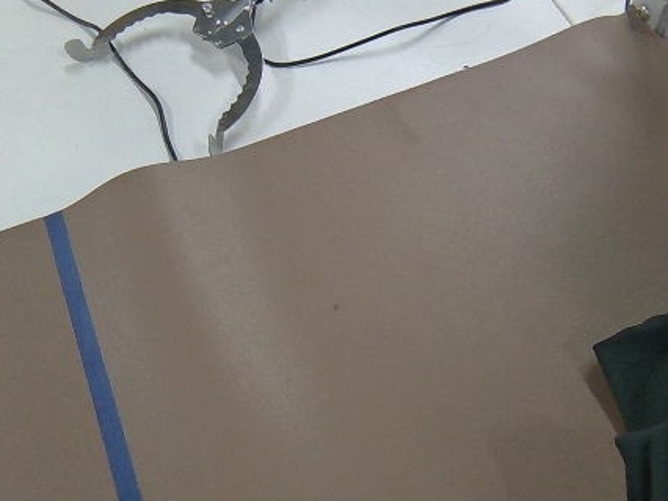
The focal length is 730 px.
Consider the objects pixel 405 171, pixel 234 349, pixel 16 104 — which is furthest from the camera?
pixel 16 104

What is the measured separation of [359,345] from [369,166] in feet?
0.357

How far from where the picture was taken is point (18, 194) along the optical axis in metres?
0.553

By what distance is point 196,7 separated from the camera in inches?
23.90

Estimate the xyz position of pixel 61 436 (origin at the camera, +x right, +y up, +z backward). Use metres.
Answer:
(-0.128, -0.088, -0.347)

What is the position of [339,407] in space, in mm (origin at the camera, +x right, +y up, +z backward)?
(3, -75, -343)

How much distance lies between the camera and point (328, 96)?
584mm

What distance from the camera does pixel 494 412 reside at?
33.4 centimetres

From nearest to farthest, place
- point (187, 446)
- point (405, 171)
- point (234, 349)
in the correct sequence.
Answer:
point (187, 446), point (234, 349), point (405, 171)

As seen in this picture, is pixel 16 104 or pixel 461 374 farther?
pixel 16 104

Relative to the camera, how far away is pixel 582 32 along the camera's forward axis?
450 mm

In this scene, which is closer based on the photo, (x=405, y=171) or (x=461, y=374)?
(x=461, y=374)

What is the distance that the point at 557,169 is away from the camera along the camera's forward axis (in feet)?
1.318

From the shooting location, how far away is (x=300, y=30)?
24.47 inches

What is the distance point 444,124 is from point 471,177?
4.0cm

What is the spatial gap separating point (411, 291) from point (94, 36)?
1.326 feet

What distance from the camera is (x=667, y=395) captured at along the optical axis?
327 millimetres

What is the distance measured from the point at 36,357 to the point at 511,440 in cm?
23.5

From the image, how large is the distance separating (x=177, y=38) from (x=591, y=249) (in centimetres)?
40.2

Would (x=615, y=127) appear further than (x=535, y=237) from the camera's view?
Yes

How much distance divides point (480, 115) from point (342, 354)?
0.168m

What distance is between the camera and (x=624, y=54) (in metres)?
0.440

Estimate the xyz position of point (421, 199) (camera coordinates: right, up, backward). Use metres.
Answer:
(0.048, 0.028, -0.399)
